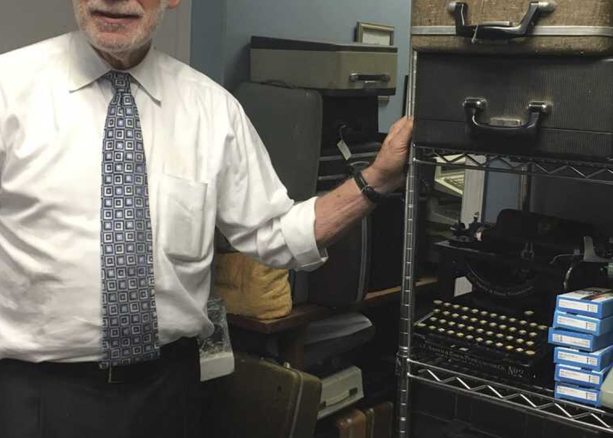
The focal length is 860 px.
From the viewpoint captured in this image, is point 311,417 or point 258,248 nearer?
point 258,248

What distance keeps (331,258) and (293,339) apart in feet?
0.95

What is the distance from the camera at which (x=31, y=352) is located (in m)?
1.54

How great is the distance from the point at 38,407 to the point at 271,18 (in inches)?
77.6

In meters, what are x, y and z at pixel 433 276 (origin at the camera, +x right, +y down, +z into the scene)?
(0.50, 0.23, 3.35)

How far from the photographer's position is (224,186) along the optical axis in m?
1.76

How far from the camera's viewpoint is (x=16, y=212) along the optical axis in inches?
62.3

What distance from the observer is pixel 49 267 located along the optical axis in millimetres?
1549

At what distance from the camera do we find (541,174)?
158 centimetres

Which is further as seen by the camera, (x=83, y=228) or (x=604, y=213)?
(x=604, y=213)

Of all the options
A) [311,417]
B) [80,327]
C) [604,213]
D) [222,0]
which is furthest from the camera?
[222,0]

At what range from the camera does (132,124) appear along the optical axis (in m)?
1.64

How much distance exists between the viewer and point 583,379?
1553 millimetres

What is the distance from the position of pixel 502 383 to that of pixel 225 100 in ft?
2.63

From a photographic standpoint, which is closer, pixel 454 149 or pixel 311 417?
pixel 454 149

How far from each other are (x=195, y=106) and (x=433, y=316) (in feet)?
2.15

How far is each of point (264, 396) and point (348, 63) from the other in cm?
112

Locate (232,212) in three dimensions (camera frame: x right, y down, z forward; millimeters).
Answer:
(-153, -13, 1777)

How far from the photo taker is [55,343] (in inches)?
60.6

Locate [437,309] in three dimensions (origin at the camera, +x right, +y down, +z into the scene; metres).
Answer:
(0.28, 0.19, 1.80)

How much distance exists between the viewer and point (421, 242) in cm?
326

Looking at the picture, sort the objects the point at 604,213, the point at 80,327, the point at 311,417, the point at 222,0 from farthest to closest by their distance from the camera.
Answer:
1. the point at 222,0
2. the point at 311,417
3. the point at 604,213
4. the point at 80,327

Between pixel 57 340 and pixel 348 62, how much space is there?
1.61 meters
